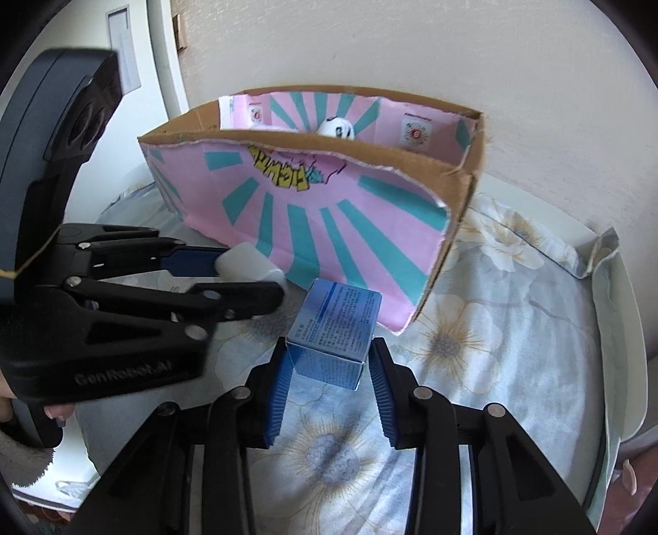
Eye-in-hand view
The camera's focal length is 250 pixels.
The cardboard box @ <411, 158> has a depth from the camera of 3.0 inches.
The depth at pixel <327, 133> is 8.5 inches.
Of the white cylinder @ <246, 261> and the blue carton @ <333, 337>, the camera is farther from the white cylinder.
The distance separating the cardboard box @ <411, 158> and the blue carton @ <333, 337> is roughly 3.0 inches.
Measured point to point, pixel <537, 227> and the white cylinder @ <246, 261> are 10.4 inches apart.
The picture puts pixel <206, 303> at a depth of 3.4 inches.
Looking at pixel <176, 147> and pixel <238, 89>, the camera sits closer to pixel <176, 147>.
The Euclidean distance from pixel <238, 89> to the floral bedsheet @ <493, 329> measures 16.6 inches.
